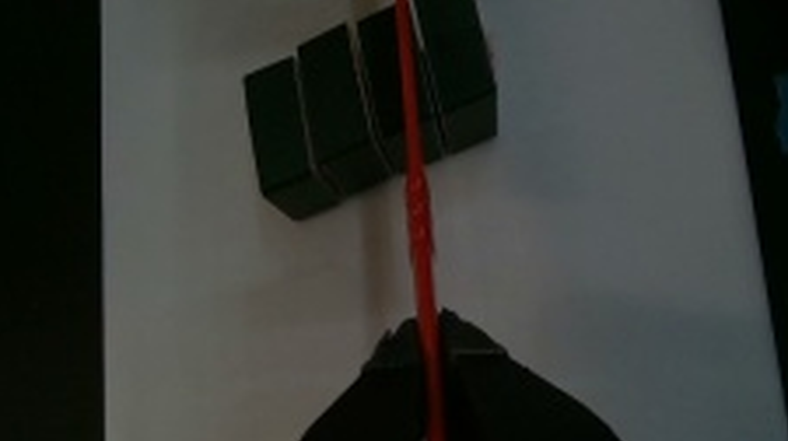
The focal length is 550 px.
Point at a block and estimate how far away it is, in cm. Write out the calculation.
Location: (460, 68)
Edges: (428, 69), (489, 55)
Span in the image = sqrt((489 - 428)**2 + (69 - 55)**2) = 63 px
True span ~ 2.1 cm
Depth = focal length * true span / span in the image = 550 * 2.1 / 63 = 18.3 cm
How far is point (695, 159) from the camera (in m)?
0.199
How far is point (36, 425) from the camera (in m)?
0.234
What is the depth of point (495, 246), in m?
0.209
